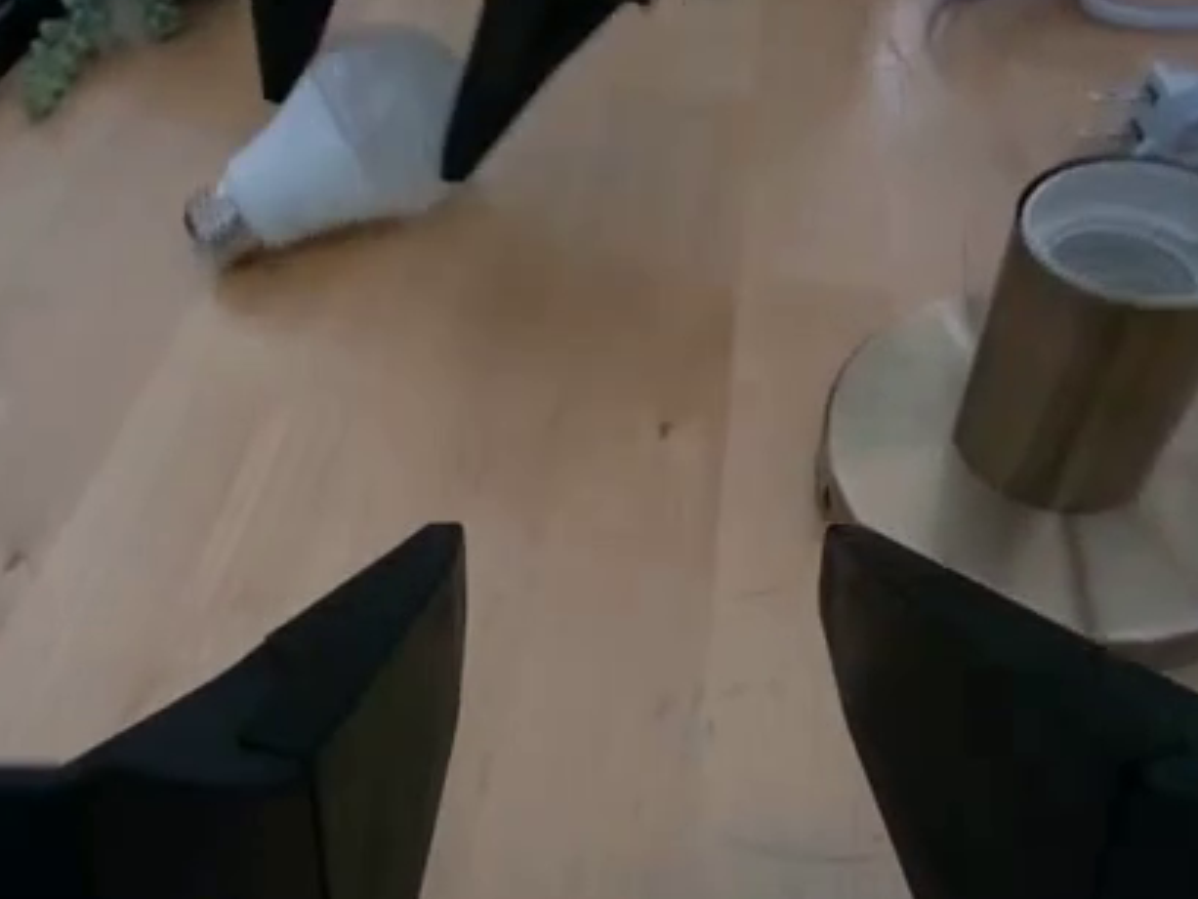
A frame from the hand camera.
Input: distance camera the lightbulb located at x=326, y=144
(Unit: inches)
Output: The camera is 11.7 in from the lightbulb located at x=326, y=144.
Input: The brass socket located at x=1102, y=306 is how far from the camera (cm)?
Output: About 15.9 cm from the camera.
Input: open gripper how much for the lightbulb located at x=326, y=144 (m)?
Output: It measures about 0.053 m.
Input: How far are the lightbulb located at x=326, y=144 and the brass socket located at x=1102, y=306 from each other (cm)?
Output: Best guess: 22.5 cm.
